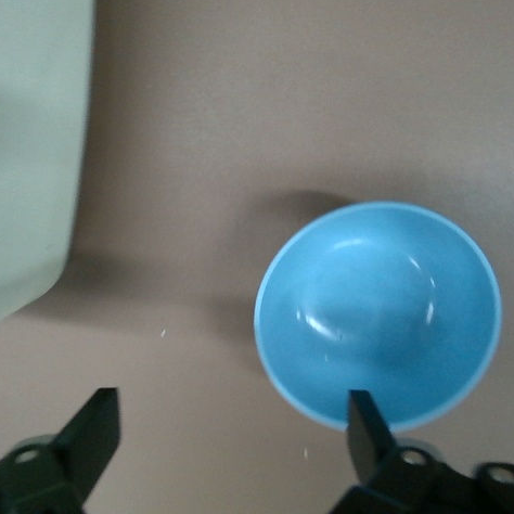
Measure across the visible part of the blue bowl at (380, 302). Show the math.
True size ≈ 13.9 cm
Edge pixels: (255, 316), (500, 316)
Size in the image = 500 − 255 = 245 px
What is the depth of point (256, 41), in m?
0.26
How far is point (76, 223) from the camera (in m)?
0.28
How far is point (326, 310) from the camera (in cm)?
27.7
